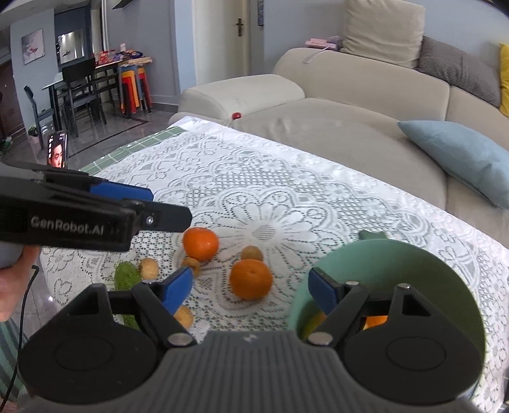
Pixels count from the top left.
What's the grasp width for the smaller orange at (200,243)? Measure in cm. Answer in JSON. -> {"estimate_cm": 4.6}
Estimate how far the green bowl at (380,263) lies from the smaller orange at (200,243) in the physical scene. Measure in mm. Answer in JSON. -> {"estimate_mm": 205}
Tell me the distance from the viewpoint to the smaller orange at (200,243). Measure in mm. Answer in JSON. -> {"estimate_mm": 280}
